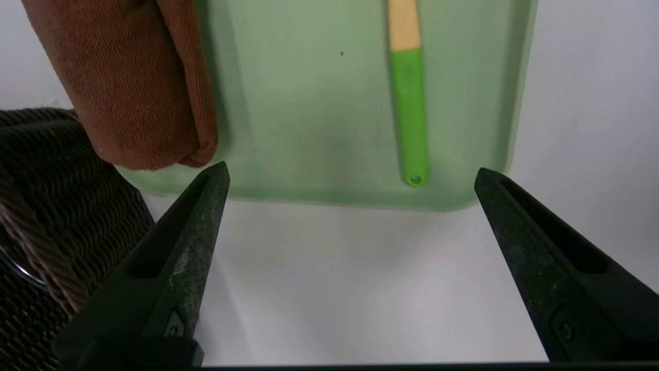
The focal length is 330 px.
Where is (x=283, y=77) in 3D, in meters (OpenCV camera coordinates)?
(-0.026, -0.063, 0.188)

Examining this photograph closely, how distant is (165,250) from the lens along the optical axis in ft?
0.268

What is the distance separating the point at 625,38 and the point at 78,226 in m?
0.302

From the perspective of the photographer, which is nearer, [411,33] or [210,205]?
[210,205]

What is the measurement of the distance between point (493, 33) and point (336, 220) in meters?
0.142

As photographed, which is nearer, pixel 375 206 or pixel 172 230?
pixel 172 230

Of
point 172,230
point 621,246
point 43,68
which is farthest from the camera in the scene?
point 43,68

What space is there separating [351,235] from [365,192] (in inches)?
1.49

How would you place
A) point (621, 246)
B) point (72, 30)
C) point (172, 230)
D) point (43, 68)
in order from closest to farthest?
point (172, 230), point (72, 30), point (621, 246), point (43, 68)

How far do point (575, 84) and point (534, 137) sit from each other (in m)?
0.029

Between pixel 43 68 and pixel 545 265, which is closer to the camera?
pixel 545 265

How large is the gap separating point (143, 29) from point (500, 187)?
163 millimetres

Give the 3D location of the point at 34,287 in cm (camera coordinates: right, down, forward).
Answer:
(-28.5, 9.6, 31.8)

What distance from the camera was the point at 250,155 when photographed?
22.0 centimetres

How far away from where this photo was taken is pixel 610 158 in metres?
0.164

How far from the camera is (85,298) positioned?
194mm

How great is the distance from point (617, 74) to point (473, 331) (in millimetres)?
188

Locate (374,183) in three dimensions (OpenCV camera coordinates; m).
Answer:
(0.028, -0.003, 0.206)

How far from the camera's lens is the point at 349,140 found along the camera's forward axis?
0.196 m

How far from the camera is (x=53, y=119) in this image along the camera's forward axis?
22.5cm

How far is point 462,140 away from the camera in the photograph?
178mm

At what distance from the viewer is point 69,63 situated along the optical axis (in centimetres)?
14.9

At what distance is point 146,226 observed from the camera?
0.893 feet
